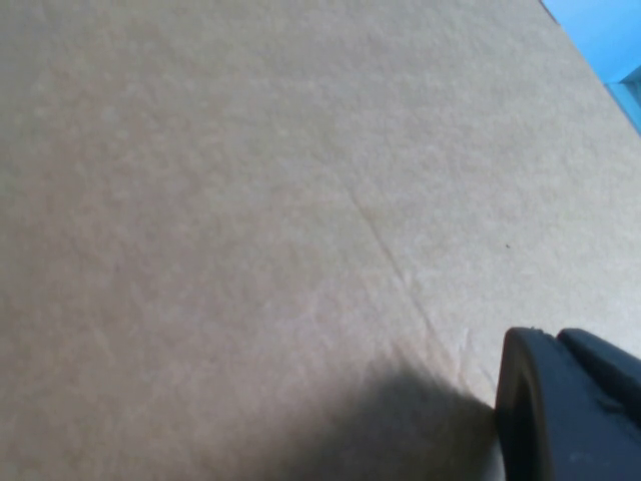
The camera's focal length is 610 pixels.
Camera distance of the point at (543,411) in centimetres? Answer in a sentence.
From the viewpoint of this photo, the point at (543,411) is 8.6 cm away.
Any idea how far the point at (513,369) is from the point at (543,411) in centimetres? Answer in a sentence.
The distance separating the point at (513,369) and the point at (543,411) is roughly 2.2 cm.
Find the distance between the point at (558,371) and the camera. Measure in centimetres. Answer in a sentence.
The camera sees the point at (558,371) at a depth of 9.8 cm.
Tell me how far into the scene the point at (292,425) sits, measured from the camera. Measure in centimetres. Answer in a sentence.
The camera is separated from the point at (292,425) by 10.5 cm.
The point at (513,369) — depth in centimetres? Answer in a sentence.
Looking through the camera, the point at (513,369) is about 10.8 cm away.
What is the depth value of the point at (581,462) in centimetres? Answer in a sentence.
In this image, the depth of the point at (581,462) is roughly 7.5 cm.
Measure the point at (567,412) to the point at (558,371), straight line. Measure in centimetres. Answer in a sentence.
The actual distance between the point at (567,412) and the point at (558,371) is close to 1.2 cm.
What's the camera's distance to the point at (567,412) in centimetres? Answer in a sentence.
As far as I can tell, the point at (567,412) is 8.7 cm from the camera.
